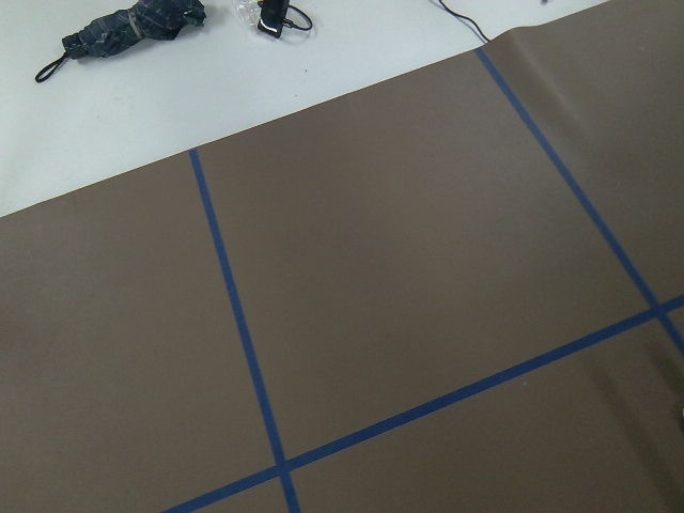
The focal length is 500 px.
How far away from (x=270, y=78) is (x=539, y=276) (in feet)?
1.755

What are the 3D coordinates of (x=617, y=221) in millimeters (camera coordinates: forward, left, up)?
(543, -300, 41)

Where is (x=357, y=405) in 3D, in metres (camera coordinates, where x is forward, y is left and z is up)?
(0.483, -0.015, -0.142)

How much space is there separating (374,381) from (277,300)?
13.4 cm

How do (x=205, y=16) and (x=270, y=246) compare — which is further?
(x=205, y=16)

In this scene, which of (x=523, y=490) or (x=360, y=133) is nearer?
(x=523, y=490)

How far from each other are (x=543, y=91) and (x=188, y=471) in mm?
595

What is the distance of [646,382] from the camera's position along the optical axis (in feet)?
1.543

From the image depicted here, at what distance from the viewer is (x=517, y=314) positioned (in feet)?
1.667

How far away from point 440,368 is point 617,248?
233mm

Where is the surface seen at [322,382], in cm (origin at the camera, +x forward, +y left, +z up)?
(49.5, 2.0, -12.2)

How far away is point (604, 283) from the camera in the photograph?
0.515 metres

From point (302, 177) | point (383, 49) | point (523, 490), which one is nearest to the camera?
point (523, 490)

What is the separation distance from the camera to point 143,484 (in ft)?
1.532

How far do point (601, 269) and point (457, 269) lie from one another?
14.8cm

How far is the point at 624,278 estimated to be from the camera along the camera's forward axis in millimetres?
515

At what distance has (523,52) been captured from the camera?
2.144 ft

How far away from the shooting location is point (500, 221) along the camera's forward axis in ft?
1.819

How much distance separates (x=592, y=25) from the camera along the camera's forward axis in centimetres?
66.8

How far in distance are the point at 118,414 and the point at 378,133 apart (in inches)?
16.97

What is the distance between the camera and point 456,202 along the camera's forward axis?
56.9cm

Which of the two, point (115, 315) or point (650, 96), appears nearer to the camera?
point (115, 315)

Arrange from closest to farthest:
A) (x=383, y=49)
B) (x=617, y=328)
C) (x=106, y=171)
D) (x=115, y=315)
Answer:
1. (x=617, y=328)
2. (x=115, y=315)
3. (x=106, y=171)
4. (x=383, y=49)
